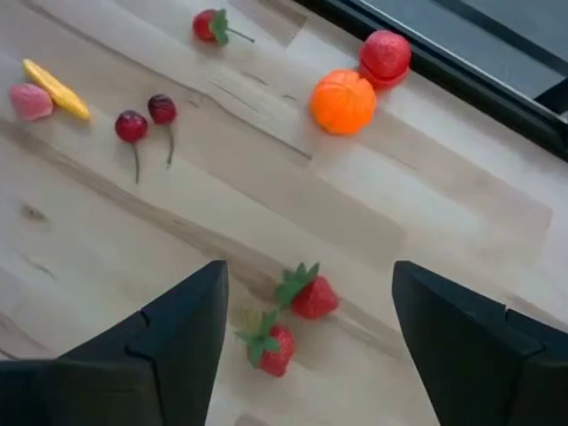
<question>If the robot collected items in top-down order as shown in the photo, which of the orange fruit @ column 342, row 102 or the red strawberry @ column 211, row 23 would be collected later?</question>
<answer>the orange fruit</answer>
<question>The arm nudges the red strawberry @ column 211, row 23 directly toward the green leafy cap @ column 298, row 278. In which image direction does the red strawberry @ column 211, row 23 move, right or left?</question>
<answer>right</answer>
<question>Starting at the green leafy cap @ column 298, row 278 in the picture, which horizontal direction leads away from the red strawberry @ column 211, row 23, right or left?</question>
<answer>right</answer>
